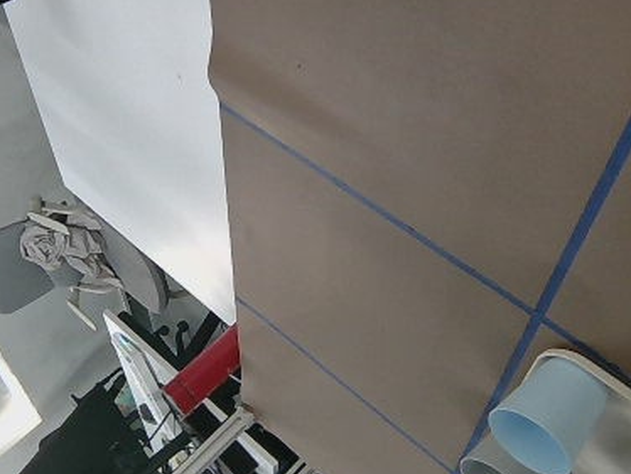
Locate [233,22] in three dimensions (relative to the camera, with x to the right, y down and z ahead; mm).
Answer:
(-78, -206, 741)

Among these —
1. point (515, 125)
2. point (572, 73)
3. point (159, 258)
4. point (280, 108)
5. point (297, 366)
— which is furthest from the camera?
point (159, 258)

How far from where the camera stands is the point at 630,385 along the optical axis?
2.232 ft

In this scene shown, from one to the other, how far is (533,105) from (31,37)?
109.8 cm

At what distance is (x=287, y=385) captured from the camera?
1263mm

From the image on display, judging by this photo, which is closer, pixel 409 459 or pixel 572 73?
pixel 572 73

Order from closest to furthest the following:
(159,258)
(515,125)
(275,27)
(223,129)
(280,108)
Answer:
(515,125), (275,27), (280,108), (223,129), (159,258)

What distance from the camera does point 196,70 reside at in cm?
106.2

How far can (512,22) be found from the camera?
1.732ft

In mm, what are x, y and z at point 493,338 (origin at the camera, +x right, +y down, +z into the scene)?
(172, 98, 773)

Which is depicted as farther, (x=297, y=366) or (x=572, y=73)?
(x=297, y=366)

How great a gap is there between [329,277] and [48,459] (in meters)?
1.513

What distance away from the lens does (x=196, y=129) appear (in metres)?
1.168

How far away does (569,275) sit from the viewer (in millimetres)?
644

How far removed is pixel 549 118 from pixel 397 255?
275mm

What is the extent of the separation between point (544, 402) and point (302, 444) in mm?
791

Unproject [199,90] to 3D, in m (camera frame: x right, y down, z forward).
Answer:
(-0.163, -0.207, 1.088)

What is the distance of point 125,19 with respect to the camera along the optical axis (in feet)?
3.631

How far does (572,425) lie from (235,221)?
0.507 metres

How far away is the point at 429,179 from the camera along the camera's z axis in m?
0.691

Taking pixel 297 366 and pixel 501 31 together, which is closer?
pixel 501 31

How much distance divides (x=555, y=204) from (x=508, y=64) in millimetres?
119

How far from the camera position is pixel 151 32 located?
108.2cm
